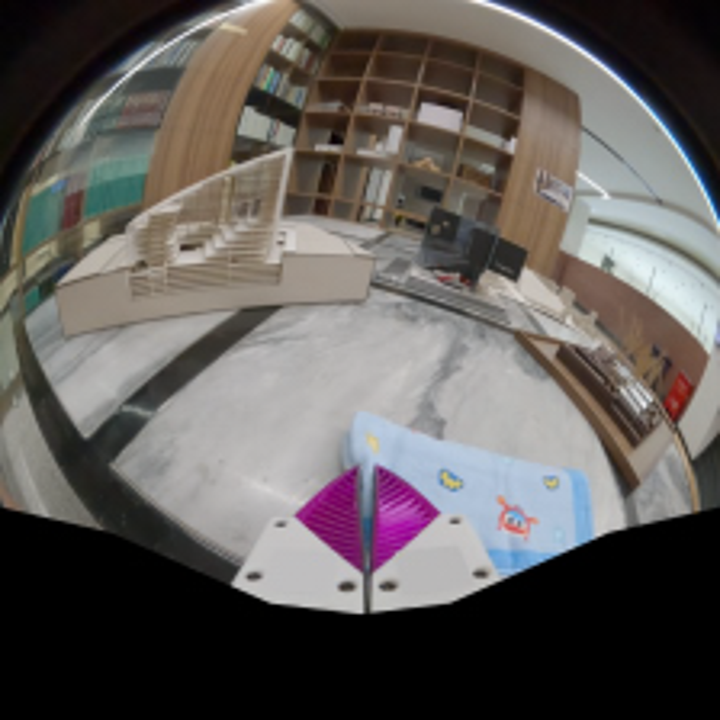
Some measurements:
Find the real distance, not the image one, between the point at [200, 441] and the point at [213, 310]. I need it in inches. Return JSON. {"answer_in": 9.4}
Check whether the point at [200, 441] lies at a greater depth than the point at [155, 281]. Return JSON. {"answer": false}
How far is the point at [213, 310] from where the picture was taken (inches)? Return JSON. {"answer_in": 14.6}
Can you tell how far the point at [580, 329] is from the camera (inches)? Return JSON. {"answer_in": 34.2}
